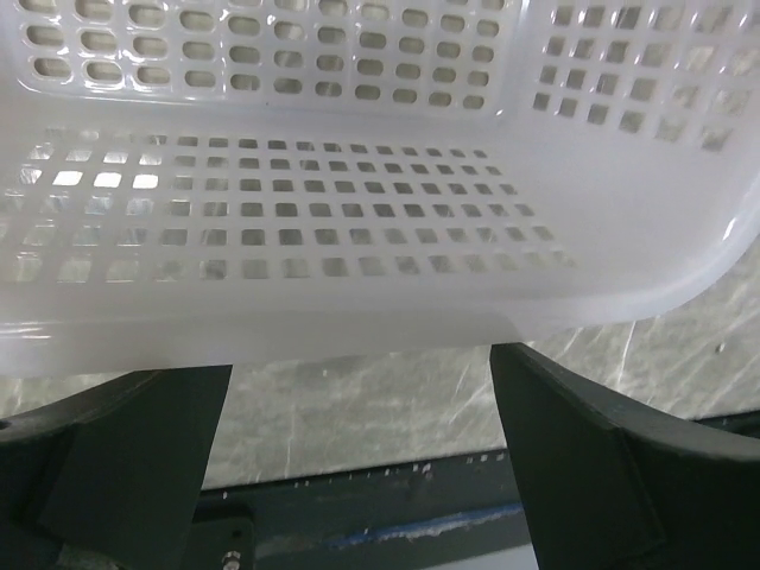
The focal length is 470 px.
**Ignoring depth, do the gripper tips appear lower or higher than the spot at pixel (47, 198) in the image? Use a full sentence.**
The gripper tips are lower in the image.

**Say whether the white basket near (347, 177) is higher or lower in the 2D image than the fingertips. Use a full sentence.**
In the 2D image, the white basket near (347, 177) appears higher than the fingertips.

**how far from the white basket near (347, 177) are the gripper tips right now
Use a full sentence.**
The Euclidean distance from the gripper fingertips to the white basket near (347, 177) is 6.0 cm.

